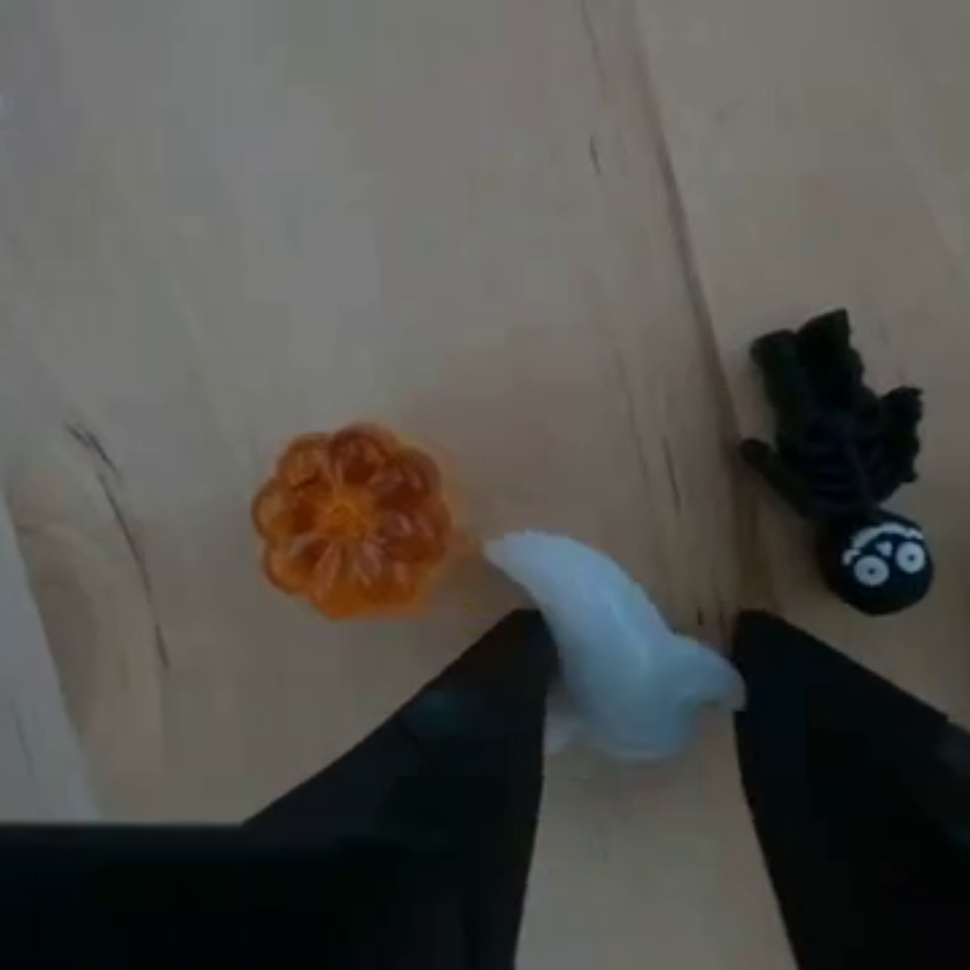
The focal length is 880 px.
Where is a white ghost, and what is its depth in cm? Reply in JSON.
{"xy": [639, 674], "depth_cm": 10.0}
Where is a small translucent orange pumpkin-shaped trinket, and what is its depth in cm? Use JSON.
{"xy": [351, 515], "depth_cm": 10.3}
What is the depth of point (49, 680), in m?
0.109
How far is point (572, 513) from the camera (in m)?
0.106
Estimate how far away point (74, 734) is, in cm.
10.9
